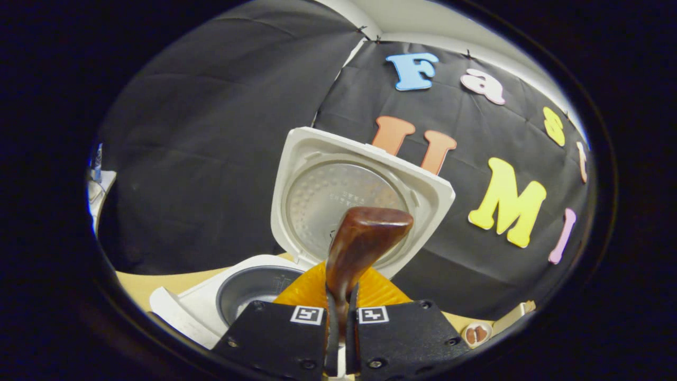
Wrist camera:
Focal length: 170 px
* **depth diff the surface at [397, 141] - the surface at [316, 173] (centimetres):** 36.8
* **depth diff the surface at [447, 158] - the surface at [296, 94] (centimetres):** -13.1
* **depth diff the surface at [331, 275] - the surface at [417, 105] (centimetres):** -44.8
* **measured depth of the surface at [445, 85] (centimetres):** 48.1
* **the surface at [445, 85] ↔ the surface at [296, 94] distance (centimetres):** 68.1
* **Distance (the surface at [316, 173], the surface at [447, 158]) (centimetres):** 53.9
